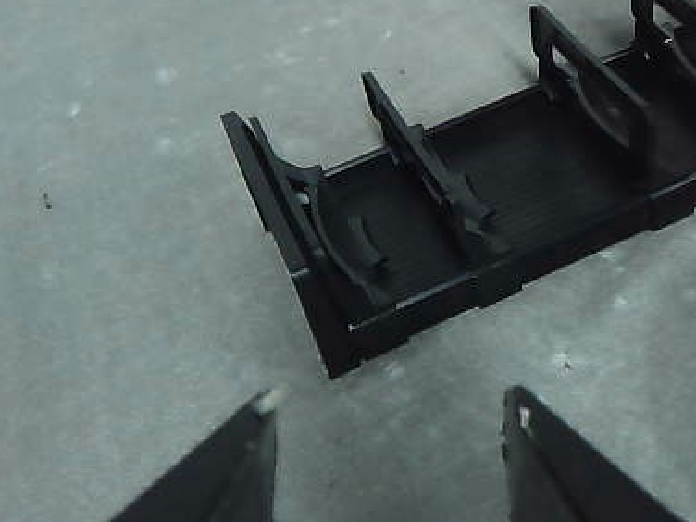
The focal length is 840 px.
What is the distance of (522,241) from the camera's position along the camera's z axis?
1.359 ft

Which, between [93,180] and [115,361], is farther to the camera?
[93,180]

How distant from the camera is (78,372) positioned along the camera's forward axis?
0.435 metres

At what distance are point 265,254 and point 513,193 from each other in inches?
5.45

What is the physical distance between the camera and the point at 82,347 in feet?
1.461

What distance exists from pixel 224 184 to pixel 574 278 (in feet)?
0.699

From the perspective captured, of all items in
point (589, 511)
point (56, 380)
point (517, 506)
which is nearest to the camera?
point (589, 511)

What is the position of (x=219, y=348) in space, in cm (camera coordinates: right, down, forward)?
(-6.4, 4.4, 42.7)

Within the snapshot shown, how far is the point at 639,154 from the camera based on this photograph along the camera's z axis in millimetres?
395

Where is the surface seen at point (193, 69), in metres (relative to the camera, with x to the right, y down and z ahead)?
(-0.106, -0.132, 0.579)

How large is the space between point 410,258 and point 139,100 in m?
0.245

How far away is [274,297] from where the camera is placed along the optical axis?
0.442m

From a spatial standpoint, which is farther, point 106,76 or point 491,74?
point 106,76

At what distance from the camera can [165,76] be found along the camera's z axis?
580 millimetres

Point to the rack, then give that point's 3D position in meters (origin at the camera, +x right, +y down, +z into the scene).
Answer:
(580,160), at (0.126, -0.055, 0.449)

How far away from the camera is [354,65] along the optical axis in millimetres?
550

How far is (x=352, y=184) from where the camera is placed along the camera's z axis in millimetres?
467

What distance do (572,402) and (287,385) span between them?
0.132 m
